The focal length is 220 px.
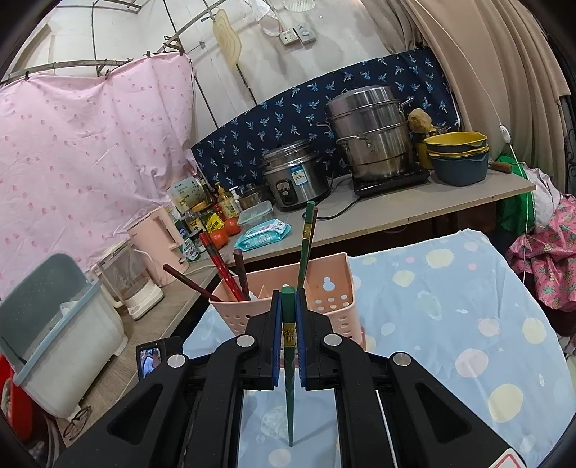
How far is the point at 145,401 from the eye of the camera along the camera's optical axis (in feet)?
0.14

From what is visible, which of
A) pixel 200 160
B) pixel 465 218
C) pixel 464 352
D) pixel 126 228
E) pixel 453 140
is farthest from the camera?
pixel 200 160

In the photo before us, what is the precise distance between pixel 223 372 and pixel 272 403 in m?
0.27

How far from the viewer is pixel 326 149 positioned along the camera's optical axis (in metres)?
1.03

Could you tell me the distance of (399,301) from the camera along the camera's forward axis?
0.33 meters

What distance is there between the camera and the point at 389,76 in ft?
2.46

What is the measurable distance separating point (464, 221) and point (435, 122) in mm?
505

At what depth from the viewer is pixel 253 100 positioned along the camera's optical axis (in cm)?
105.0

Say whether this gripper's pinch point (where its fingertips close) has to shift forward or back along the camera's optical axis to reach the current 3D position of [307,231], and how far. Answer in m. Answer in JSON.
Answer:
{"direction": "forward", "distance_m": 0.091}

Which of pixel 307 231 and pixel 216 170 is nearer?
pixel 307 231

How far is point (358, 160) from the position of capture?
698 millimetres

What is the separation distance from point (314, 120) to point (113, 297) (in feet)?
3.68

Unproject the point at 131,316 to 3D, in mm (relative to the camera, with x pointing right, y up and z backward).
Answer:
(-472, -222, -517)

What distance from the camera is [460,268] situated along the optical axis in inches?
12.63

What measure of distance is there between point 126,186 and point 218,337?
30.50 inches

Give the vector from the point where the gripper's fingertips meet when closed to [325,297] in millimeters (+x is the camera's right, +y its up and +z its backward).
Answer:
(50, -42, -176)

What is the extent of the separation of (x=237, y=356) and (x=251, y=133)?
3.842 ft

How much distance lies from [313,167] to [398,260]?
55.7 centimetres

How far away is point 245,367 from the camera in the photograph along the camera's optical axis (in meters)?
0.07

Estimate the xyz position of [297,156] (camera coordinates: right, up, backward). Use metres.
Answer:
(0.029, 0.331, -0.821)

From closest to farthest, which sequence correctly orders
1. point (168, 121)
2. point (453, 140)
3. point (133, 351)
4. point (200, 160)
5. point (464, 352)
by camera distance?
point (464, 352), point (133, 351), point (453, 140), point (168, 121), point (200, 160)

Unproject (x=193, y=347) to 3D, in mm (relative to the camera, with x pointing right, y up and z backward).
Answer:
(-204, -225, -405)

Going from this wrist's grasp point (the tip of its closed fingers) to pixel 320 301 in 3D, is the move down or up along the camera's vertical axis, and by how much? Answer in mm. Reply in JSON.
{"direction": "down", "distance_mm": 49}

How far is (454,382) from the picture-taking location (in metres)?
0.17

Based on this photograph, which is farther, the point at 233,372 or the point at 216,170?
the point at 216,170

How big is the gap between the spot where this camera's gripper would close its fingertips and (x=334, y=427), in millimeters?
200

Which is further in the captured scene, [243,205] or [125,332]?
[243,205]
